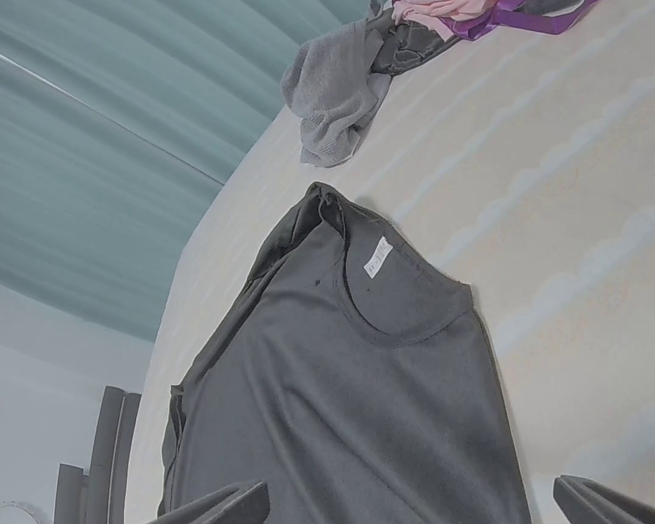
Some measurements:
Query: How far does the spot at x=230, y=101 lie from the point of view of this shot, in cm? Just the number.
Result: 153.5
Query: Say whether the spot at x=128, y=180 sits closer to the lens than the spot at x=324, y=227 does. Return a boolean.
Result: False
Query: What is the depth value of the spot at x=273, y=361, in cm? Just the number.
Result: 31.6
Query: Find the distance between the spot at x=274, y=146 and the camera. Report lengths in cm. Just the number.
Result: 90.8
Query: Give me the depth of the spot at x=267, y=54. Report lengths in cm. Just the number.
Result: 141.3
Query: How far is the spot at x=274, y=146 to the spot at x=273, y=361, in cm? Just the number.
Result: 73.6
